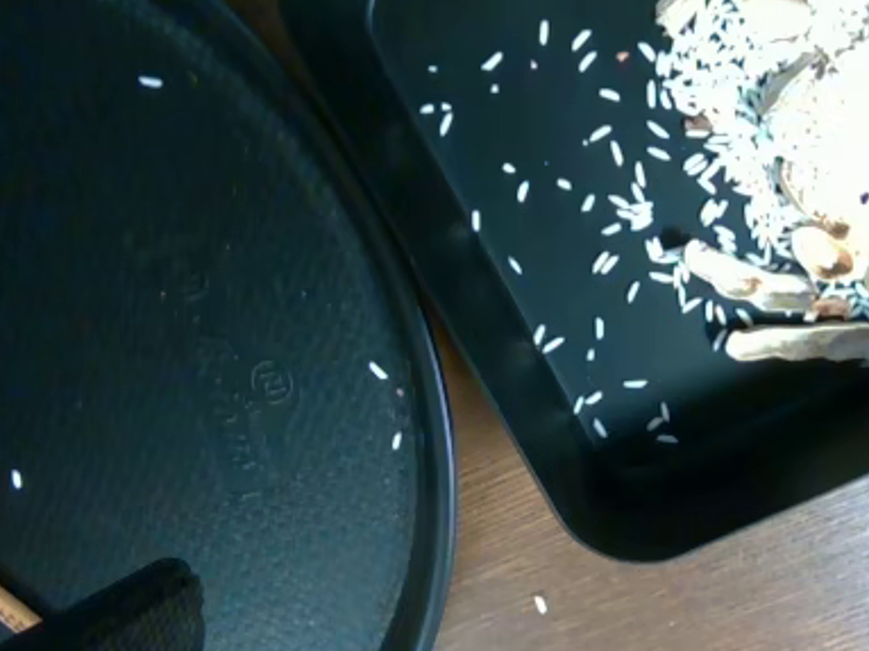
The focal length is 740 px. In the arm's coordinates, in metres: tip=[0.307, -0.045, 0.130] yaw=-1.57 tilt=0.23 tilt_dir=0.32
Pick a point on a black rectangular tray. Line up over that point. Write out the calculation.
Black rectangular tray: pixel (507, 266)
Where the gripper would land: (582, 355)
Gap right in the picture ≈ -0.023 m
Gap up in the picture ≈ 0.027 m
Picture right, in the arm's axes = (cos(yaw), sin(yaw)) = (cos(-1.57), sin(-1.57)) = (0.001, -1.000)
Picture up, in the arm's axes = (-sin(yaw), cos(yaw)) = (1.000, 0.001)
Move = gap right * picture right + gap up * picture up = -0.023 * (0.001, -1.000) + 0.027 * (1.000, 0.001) = (0.027, 0.023) m
Target = tip + move = (0.307, -0.045) + (0.027, 0.023) = (0.334, -0.022) m
Distance to move = sqrt(0.027^2 + 0.023^2) = 0.035 m
Lined up already (within 0.02 m)? 0.035 >= 0.02, so no
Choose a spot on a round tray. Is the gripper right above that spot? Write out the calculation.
Round tray: pixel (125, 266)
Where the gripper would land: (582, 355)
Gap right in the picture ≈ -0.145 m
Gap up in the picture ≈ 0.026 m
Picture right, in the arm's axes = (cos(yaw), sin(yaw)) = (cos(-1.57), sin(-1.57)) = (0.001, -1.000)
Picture up, in the arm's axes = (-sin(yaw), cos(yaw)) = (1.000, 0.001)
Move = gap right * picture right + gap up * picture up = -0.145 * (0.001, -1.000) + 0.026 * (1.000, 0.001) = (0.026, 0.145) m
Target = tip + move = (0.307, -0.045) + (0.026, 0.145) = (0.333, 0.100) m
Distance to move = sqrt(0.026^2 + 0.145^2) = 0.147 m
Lined up (within 0.02 m)? 0.147 >= 0.02, so no
